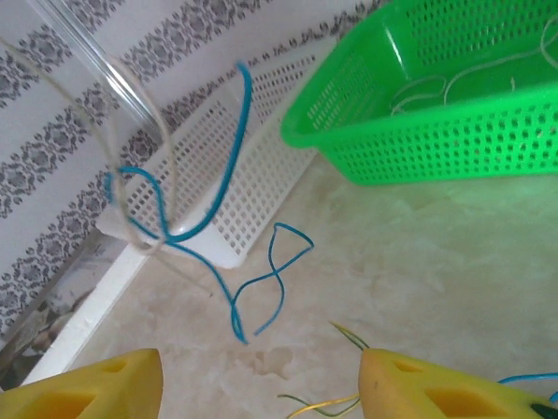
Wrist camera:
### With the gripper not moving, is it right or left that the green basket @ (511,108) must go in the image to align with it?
left

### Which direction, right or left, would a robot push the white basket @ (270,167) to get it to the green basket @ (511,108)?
right

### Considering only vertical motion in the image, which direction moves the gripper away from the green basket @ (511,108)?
down

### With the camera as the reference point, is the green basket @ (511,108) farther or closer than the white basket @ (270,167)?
closer

